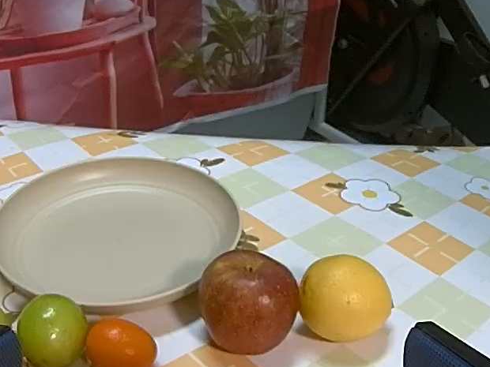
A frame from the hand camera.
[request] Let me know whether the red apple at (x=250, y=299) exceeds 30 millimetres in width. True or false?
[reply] true
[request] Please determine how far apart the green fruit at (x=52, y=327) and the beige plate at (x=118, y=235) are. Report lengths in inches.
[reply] I get 5.8 inches.
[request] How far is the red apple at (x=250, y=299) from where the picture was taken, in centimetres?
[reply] The depth is 34.6 centimetres.
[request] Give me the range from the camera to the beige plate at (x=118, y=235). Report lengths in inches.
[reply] It's roughly 19.0 inches from the lens.
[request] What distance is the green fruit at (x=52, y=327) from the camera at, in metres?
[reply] Around 0.345 metres.
